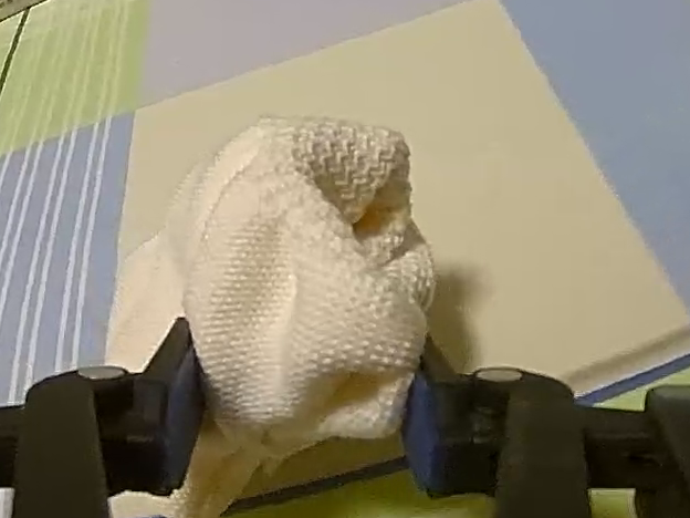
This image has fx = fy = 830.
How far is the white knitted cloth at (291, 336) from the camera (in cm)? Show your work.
True span ≈ 5.5 cm
Opposite edges: (218, 152), (332, 437)
Span in pixels = √((332 − 218)² + (437 − 152)²) = 307 px
Distance from the camera = focal length × true span / span in pixels = 830 × 5.5 / 307 = 14.9 cm
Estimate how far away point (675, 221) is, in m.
0.206
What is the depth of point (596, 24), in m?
0.283
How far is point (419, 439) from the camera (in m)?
0.111
